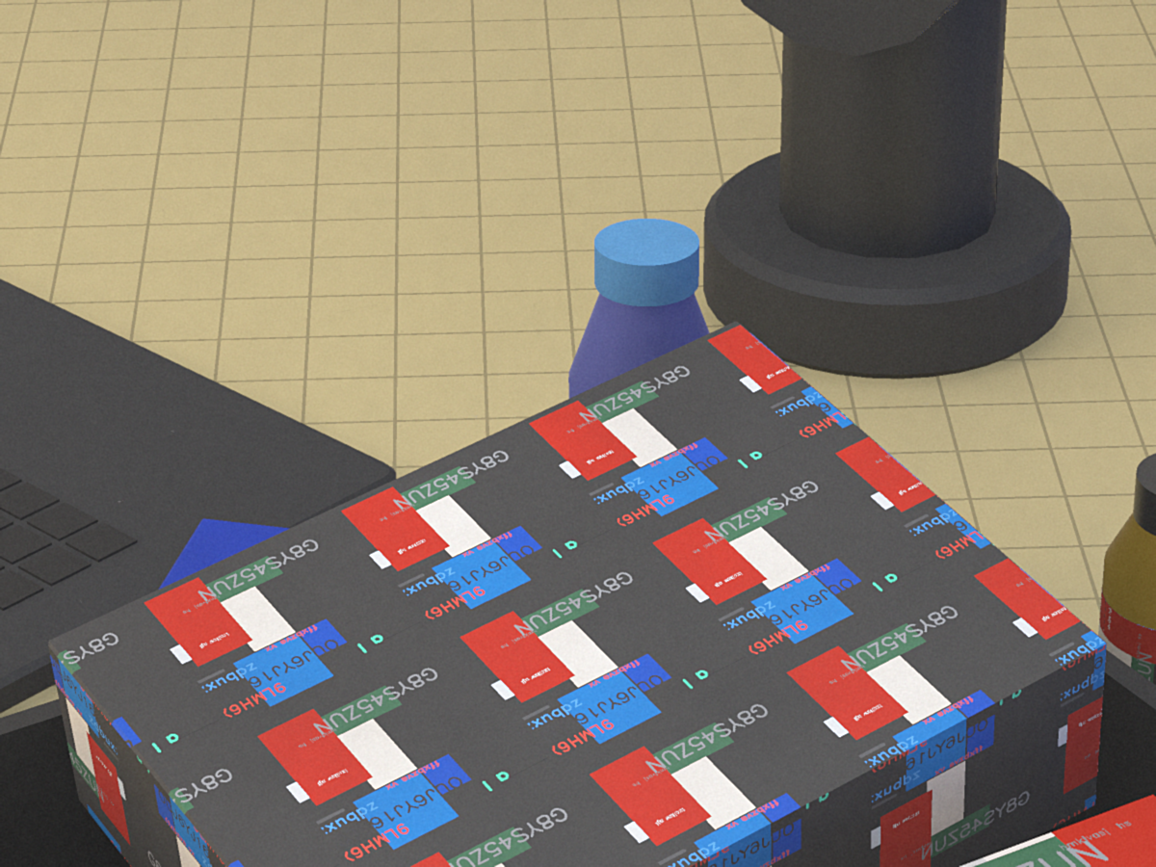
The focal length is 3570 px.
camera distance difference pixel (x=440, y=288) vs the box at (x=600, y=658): 43 centimeters
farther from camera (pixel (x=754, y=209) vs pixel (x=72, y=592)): Pixel (x=754, y=209)
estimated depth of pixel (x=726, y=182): 130 centimeters
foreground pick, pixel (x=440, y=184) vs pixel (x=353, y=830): Pixel (x=353, y=830)
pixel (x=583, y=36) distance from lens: 150 centimeters
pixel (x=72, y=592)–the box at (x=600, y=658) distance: 28 centimeters
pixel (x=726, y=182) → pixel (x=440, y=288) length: 11 centimeters
